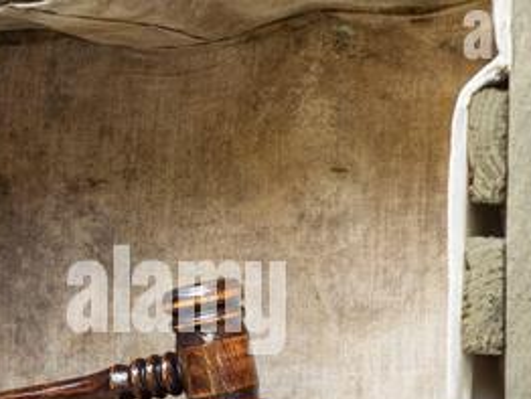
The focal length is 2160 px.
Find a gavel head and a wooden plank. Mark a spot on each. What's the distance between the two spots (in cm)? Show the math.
Gavel head: at (217, 365), depth ≈ 121.5 cm
Wooden plank: at (483, 296), depth ≈ 107.5 cm
Difference in the image plane ≈ 13.5 cm
Depth difference = 121.5 - 107.5 = 14.0 cm
Distance = √(difference in the image plane² + depth difference²) = √(13.5² + 14.0²) = 19.4 cm
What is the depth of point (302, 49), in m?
1.35
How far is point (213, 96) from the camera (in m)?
1.39
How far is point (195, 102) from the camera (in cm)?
139.8
